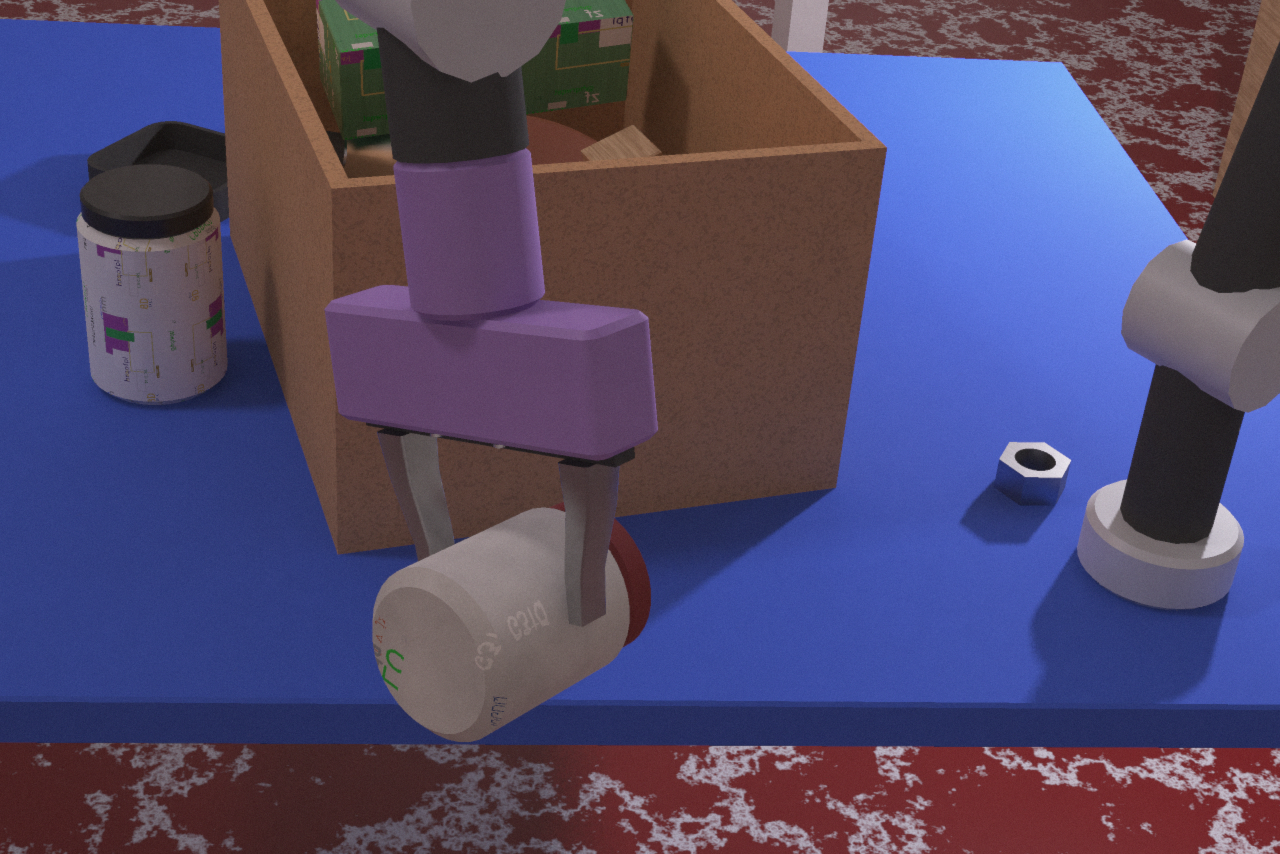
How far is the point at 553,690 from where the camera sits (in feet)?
2.452

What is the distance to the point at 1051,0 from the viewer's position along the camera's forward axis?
4047 millimetres

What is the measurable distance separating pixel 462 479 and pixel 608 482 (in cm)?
33.2

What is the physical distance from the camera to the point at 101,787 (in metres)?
1.823

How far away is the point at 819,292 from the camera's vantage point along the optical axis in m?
1.049

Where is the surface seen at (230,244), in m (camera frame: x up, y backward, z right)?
(0.130, -1.342, -0.291)

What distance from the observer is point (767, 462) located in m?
1.101

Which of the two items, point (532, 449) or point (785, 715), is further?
point (785, 715)

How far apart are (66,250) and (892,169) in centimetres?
65.1

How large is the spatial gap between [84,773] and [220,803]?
0.463ft

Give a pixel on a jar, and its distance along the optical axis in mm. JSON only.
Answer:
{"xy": [500, 625], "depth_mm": 713}

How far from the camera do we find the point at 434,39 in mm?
663

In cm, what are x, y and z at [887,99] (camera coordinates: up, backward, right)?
(29.0, -166.7, 21.9)

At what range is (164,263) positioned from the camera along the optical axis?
3.607 ft

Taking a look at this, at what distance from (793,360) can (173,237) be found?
1.206ft

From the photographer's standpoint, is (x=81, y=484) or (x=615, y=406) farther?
(x=81, y=484)

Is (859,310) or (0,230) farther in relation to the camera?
(0,230)

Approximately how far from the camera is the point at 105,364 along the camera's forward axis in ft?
3.739
